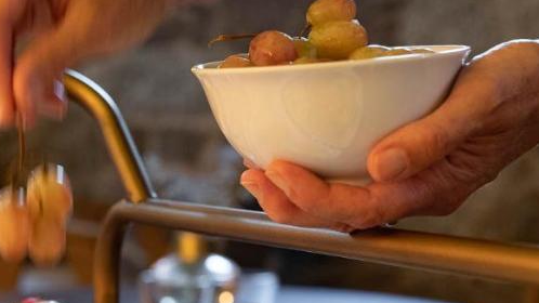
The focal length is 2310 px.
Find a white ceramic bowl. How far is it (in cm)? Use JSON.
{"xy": [327, 106], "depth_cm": 113.4}
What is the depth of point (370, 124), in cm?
114.3
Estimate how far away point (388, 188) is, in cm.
117.9
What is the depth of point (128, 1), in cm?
137.0
